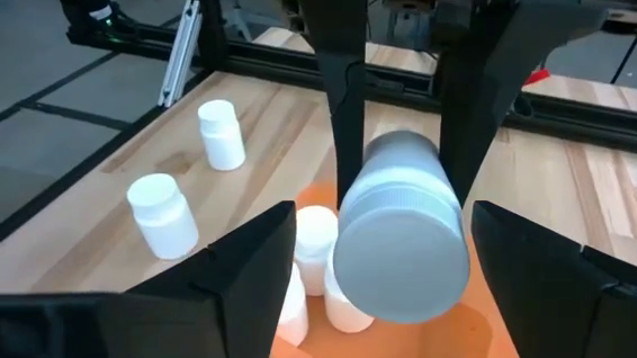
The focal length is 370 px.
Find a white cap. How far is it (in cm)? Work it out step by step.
Position in the image: (216, 113)
Opposite edges: (200, 119), (234, 113)
Span in the image = √((234 − 200)² + (119 − 113)²) = 35 px
Actual span ≈ 3.3 cm
Distance = focal length × actual span / span in the image = 370 × 3.3 / 35 = 34.9 cm
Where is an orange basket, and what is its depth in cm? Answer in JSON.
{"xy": [466, 336], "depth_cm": 28.1}
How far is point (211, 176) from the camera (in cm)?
39.7
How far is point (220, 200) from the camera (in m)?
0.37
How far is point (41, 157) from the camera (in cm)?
162.9
